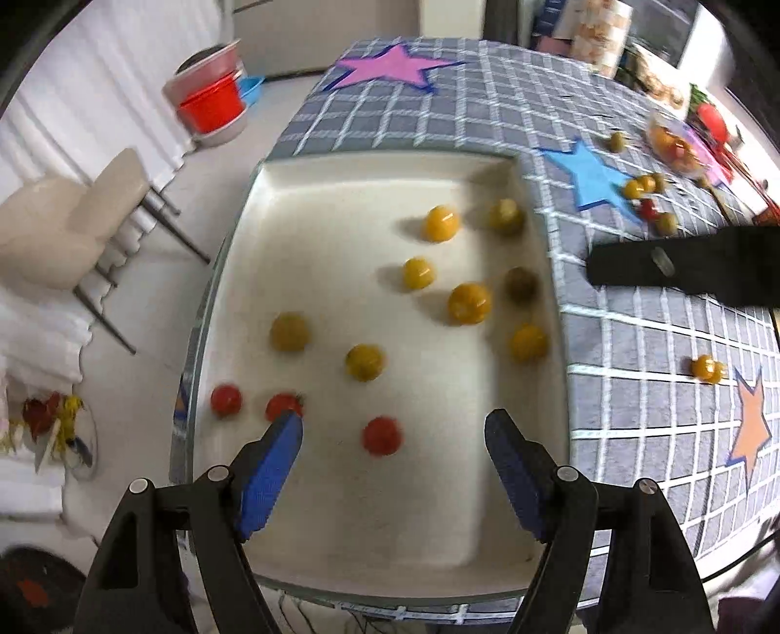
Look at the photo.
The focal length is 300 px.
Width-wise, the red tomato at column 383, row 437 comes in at 21 mm.
